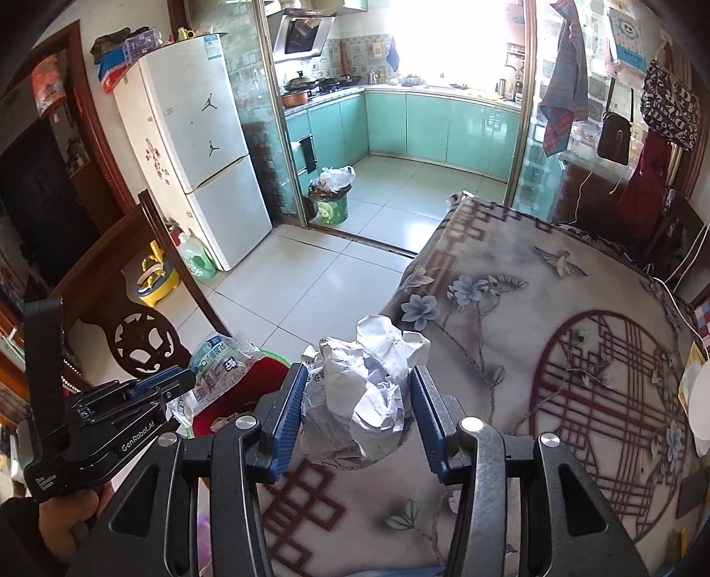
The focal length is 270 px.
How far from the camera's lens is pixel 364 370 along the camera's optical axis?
10.5 cm

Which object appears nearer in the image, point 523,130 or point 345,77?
point 523,130

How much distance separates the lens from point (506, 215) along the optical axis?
54.3cm

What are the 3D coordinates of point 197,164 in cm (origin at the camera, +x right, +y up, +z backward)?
(-84.3, 72.5, -114.6)

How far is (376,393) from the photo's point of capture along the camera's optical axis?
99 millimetres

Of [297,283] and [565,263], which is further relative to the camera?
[297,283]

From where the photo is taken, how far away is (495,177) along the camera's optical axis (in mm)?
2180

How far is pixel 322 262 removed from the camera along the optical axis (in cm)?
161.0

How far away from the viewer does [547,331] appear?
35.3 cm

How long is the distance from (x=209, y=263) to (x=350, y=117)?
178.6cm

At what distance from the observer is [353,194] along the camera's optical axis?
2105 millimetres

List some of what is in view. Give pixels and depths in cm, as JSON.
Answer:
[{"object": "crumpled paper ball", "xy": [364, 394], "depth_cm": 9.6}, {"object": "white fridge", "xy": [199, 147], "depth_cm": 110.5}]

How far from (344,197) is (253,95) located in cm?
93.0

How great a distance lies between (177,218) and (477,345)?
5.980 feet

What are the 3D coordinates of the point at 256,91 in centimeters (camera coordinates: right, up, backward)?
(-59.1, 123.4, -119.0)

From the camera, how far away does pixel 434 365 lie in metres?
0.345

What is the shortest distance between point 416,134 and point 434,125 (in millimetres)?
217

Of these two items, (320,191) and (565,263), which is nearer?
(565,263)
